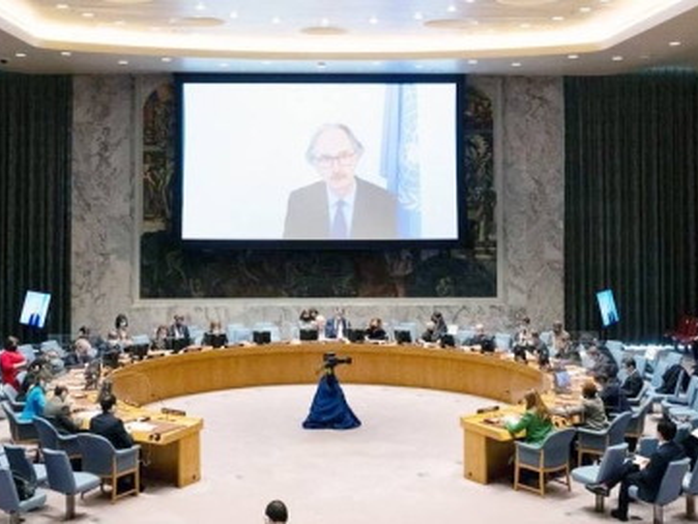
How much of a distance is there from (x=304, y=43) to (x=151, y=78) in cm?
346

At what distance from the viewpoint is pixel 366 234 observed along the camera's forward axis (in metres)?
21.2

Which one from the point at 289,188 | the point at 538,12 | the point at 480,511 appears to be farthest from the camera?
the point at 289,188

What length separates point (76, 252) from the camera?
21501mm

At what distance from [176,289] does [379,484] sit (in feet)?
35.1

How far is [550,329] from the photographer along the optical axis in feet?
71.5

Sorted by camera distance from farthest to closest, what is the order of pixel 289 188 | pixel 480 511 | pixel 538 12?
1. pixel 289 188
2. pixel 538 12
3. pixel 480 511

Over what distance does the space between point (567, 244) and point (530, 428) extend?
11.3 metres

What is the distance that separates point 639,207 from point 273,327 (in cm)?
789

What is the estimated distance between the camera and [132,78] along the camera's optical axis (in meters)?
21.4

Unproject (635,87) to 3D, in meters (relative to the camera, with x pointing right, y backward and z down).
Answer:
(5.78, -21.91, -3.52)

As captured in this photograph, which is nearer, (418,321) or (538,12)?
(538,12)

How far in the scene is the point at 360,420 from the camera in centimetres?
1535

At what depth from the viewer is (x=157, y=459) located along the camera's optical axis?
11.7m

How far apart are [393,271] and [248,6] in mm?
7277

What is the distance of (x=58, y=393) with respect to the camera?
450 inches

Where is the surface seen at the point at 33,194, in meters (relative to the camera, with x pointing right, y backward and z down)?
(-6.23, -21.39, -1.34)

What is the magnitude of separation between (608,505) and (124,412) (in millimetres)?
5447

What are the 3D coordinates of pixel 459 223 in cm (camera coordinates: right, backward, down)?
(216, -2127, -76)

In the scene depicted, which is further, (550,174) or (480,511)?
(550,174)

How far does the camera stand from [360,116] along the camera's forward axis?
21204mm

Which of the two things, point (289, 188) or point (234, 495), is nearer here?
point (234, 495)

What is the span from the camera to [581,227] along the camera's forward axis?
72.1 feet
